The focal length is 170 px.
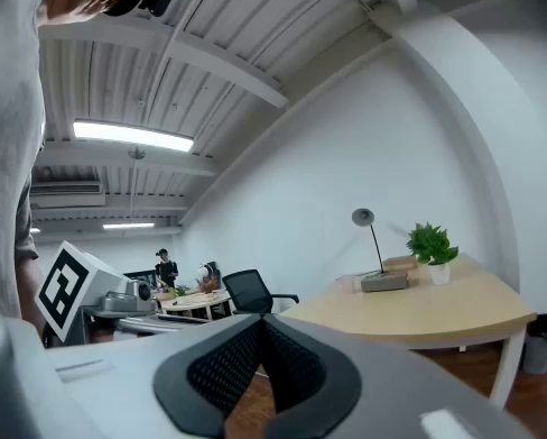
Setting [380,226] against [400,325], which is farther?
[380,226]

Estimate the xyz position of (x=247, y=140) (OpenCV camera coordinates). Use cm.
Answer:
(-34.8, -107.0, 220.0)

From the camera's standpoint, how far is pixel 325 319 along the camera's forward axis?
2.064 feet

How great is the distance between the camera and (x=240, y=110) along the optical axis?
201.3 cm

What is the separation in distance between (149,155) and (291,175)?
2.012m

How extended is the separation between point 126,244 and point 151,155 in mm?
2969

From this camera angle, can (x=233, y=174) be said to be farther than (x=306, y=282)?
Yes

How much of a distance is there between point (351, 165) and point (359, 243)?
2.206ft

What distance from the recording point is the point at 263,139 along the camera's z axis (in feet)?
6.950

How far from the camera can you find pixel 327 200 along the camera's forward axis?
61.60 inches

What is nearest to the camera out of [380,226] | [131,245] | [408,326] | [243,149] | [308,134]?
[408,326]

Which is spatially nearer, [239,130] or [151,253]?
[239,130]

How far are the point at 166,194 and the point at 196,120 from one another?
89.59 inches

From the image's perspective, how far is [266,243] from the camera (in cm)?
211.9

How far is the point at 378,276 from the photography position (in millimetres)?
809

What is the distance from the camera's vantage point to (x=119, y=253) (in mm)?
3319

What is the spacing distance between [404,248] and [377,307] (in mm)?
774

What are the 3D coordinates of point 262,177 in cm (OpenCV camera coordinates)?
(-13.4, -53.4, 215.3)

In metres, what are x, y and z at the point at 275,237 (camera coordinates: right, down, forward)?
(0.021, 0.213, 2.010)

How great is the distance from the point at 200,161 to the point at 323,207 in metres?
2.146

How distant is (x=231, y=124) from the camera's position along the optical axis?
2200mm

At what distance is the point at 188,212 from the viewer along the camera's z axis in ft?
12.514

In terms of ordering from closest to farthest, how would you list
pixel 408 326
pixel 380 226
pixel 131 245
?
pixel 408 326 → pixel 380 226 → pixel 131 245
